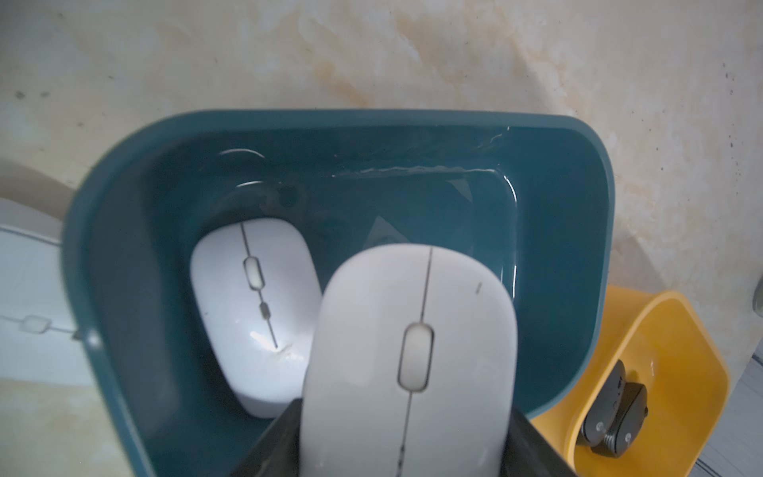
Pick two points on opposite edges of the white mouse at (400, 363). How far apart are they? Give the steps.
True span ≈ 5.5 cm
Endpoints: (310, 356), (514, 373)
Apparent span = √((514 - 310)² + (373 - 356)²) = 205 px
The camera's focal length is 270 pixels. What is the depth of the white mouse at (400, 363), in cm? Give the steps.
Depth = focal length · true span / apparent span = 270 · 5.5 / 205 = 7.2 cm
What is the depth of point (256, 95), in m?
0.135
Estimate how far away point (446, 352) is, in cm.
7.1
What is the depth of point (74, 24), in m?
0.109
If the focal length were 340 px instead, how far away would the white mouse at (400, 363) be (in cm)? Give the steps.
Depth = focal length · true span / apparent span = 340 · 5.5 / 205 = 9.1 cm
